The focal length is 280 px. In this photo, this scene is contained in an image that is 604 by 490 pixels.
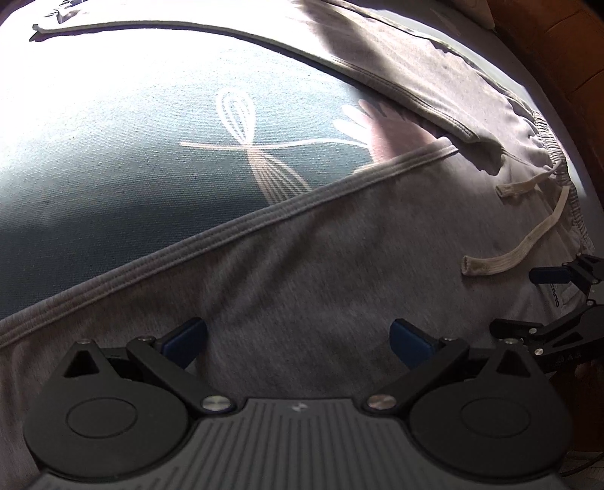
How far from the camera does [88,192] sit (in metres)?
0.133

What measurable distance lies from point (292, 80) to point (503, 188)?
233mm

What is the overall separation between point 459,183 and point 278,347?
20.4cm

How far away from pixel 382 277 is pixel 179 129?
0.160m

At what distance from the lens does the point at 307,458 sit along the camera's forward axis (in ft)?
0.141

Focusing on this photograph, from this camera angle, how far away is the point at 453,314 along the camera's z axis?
17.7 cm

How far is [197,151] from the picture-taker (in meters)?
0.159

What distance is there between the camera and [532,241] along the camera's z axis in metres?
0.236

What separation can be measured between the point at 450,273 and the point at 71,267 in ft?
0.801

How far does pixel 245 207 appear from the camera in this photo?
0.158 metres

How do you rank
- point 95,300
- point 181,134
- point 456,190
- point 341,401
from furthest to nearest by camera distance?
point 456,190
point 181,134
point 95,300
point 341,401

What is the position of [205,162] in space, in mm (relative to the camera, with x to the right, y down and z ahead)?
(-58, -56, 159)

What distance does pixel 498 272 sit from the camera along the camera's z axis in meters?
0.201

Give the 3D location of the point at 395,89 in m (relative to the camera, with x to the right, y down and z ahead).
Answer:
(0.090, -0.158, 0.228)

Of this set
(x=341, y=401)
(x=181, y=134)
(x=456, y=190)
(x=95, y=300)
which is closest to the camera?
(x=341, y=401)

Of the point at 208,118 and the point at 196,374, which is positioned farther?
the point at 208,118

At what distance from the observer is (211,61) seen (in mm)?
186

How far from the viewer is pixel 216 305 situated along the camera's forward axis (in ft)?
0.456

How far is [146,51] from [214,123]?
120 mm

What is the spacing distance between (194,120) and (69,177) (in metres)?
0.093

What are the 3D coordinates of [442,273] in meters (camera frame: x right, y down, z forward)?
(0.100, 0.013, 0.184)

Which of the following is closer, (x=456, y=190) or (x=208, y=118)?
(x=208, y=118)

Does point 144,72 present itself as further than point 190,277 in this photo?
Yes
